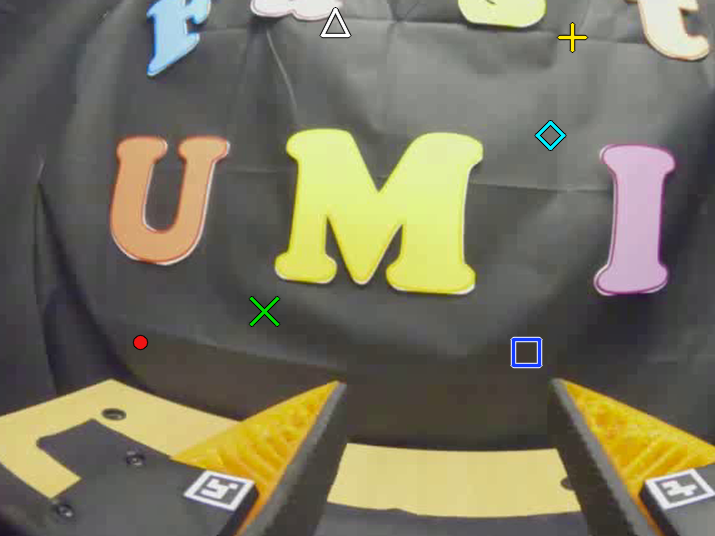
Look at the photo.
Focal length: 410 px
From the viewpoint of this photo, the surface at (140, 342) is 83.3 centimeters away.
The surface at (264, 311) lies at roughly 76.3 centimeters from the camera.
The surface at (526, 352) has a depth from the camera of 66.4 centimeters.
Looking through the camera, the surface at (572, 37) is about 64.2 centimeters away.
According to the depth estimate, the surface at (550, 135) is 64.7 centimeters from the camera.
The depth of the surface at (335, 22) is 72.8 centimeters.
